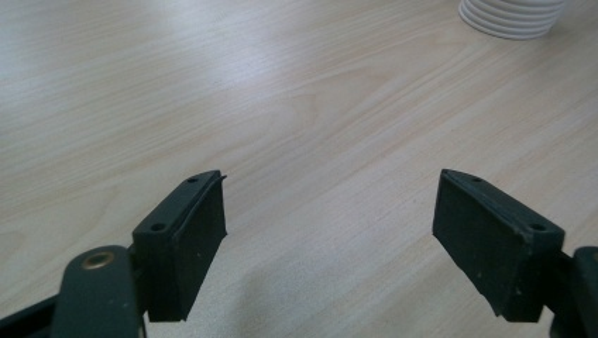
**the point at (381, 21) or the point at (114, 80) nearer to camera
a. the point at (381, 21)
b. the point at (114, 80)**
b. the point at (114, 80)

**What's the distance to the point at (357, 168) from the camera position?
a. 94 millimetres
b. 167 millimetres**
b. 167 millimetres

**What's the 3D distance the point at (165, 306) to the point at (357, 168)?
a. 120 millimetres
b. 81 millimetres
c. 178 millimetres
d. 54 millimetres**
a. 120 millimetres

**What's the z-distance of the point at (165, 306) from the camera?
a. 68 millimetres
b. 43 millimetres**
a. 68 millimetres

